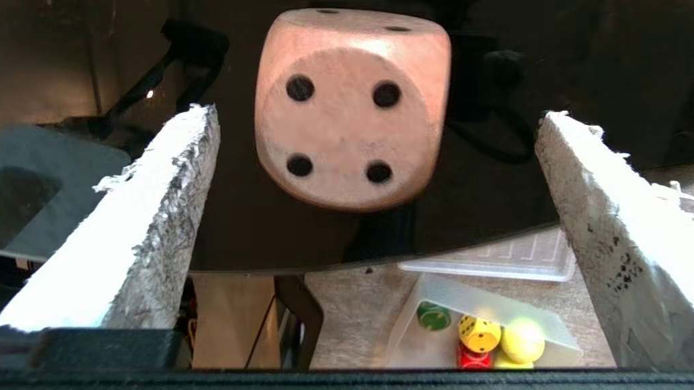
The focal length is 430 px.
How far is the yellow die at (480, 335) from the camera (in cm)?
66.5
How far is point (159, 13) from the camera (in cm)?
16.1
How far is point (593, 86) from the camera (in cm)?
14.9
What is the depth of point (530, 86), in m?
0.152
